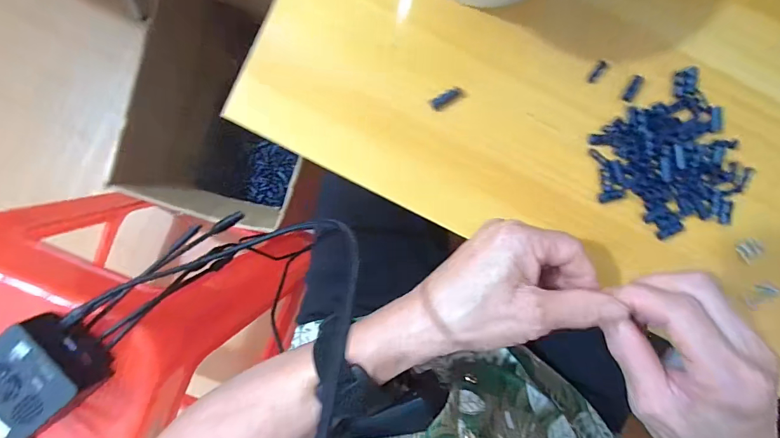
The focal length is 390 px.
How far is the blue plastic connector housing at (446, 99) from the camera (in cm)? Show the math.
Edge pixels: (431, 108), (461, 88)
Real size ≈ 2.7 cm
Size in pixels = √((461 − 431)² + (108 − 88)²) = 36 px
Depth = focal length × real size ÷ size in pixels = 390 × 2.7 ÷ 36 = 29.2 cm
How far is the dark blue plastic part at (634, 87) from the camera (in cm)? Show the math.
Edge pixels: (641, 76), (624, 101)
Real size ≈ 2.3 cm
Size in pixels = √((641 − 624)² + (101 − 76)²) = 30 px
Depth = focal length × real size ÷ size in pixels = 390 × 2.3 ÷ 30 = 29.9 cm
